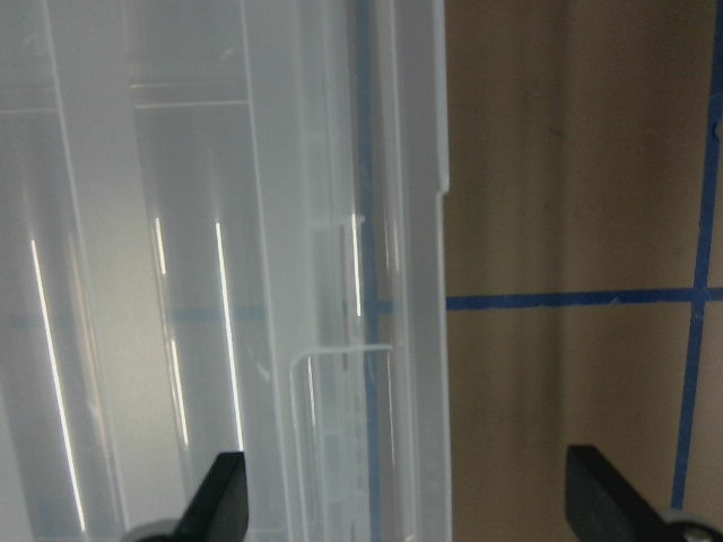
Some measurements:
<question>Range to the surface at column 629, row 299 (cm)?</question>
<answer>37.5 cm</answer>
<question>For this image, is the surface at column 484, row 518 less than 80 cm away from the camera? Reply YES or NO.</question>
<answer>YES</answer>
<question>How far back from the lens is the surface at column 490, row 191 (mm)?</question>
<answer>356 mm</answer>
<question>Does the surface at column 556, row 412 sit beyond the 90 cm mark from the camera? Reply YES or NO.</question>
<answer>NO</answer>
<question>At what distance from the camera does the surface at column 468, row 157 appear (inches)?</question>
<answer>13.8 in</answer>
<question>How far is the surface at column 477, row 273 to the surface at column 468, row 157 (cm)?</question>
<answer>8.0 cm</answer>
